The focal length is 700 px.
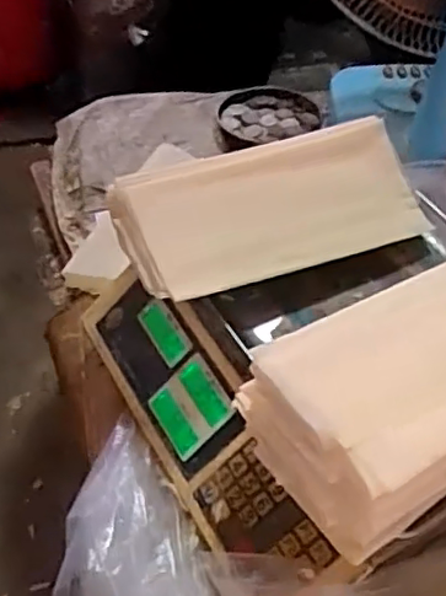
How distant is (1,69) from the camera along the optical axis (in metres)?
1.599

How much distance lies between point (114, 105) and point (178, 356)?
48.7cm

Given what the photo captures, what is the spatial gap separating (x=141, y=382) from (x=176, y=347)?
45 mm

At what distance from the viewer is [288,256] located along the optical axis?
0.551 meters

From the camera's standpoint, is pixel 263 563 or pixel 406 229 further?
pixel 406 229

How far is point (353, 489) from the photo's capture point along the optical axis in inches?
15.39

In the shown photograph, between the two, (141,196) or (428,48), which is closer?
(141,196)

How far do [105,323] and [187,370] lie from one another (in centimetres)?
10.6

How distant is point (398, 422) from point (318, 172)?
0.276 m

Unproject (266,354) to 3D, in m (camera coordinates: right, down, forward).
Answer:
(0.026, 0.035, 0.430)

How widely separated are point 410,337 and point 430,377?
3.4 cm

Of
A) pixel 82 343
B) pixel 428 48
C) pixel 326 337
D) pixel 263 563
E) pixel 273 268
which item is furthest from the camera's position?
pixel 428 48

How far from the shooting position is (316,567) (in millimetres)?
471

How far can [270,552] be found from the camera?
49.2 centimetres

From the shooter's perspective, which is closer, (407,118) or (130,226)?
(130,226)

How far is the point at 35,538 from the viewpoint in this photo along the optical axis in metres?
1.009

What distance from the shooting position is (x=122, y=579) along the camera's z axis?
0.486 metres

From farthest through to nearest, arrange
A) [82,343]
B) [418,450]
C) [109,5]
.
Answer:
1. [109,5]
2. [82,343]
3. [418,450]

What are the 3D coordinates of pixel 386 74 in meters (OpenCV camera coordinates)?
(0.219, -0.299, 0.942)

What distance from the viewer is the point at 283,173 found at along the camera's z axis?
60.1 centimetres

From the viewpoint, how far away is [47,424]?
1.158m

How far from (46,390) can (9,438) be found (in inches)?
4.21

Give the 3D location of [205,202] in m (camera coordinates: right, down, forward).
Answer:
(-0.014, -0.078, 0.574)
